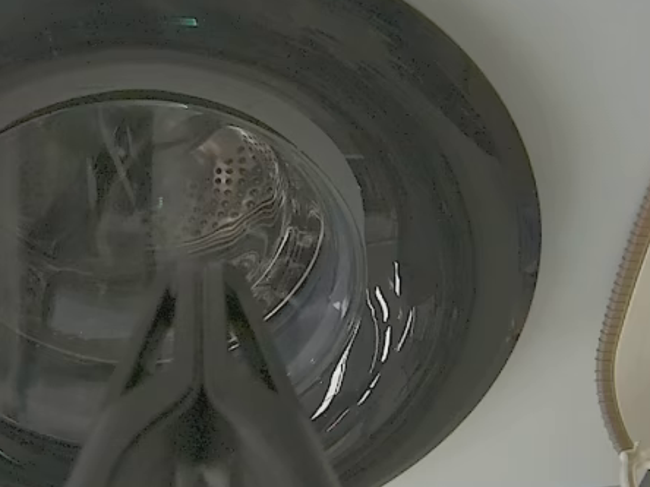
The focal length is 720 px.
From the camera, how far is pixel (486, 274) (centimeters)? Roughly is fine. 45 centimetres.
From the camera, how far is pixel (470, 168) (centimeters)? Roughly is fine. 40 centimetres.
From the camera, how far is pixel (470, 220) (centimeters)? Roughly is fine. 42 centimetres.
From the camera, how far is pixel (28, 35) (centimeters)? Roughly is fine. 31 centimetres.
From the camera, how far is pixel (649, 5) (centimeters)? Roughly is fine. 41 centimetres.
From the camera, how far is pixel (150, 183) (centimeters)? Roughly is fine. 45 centimetres.
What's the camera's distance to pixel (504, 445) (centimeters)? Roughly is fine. 61 centimetres.
